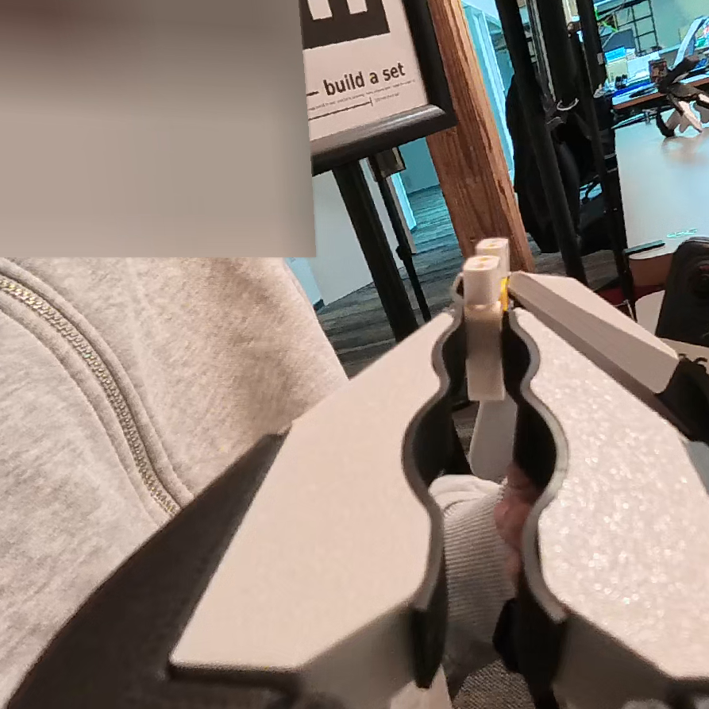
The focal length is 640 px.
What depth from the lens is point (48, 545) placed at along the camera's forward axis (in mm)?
197

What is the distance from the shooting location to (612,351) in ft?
0.550

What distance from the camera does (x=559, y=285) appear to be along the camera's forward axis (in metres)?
0.165

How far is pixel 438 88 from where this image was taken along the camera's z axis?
0.592 meters

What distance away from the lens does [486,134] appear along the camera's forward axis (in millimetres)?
1759

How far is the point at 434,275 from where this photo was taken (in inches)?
175.66

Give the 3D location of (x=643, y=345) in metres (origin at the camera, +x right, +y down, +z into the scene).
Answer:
(0.084, -0.003, 0.171)

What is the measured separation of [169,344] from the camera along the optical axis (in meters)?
0.284

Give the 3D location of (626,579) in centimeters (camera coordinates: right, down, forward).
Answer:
(3.1, 2.6, 6.7)

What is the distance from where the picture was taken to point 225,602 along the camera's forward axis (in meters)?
0.074

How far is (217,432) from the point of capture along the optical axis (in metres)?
0.283
